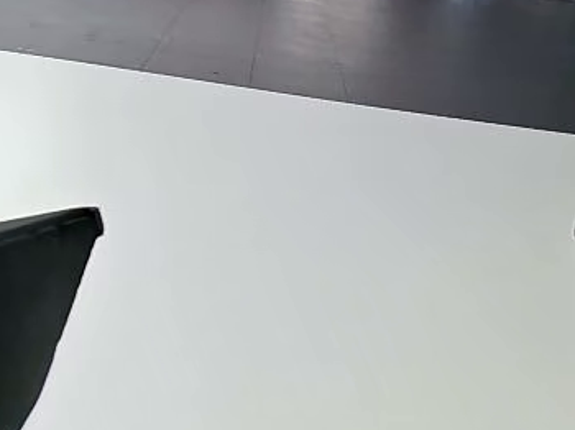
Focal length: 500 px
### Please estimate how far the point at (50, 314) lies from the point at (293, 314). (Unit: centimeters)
18.6

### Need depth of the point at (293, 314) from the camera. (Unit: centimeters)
26.9

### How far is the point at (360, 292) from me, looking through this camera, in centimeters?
28.8

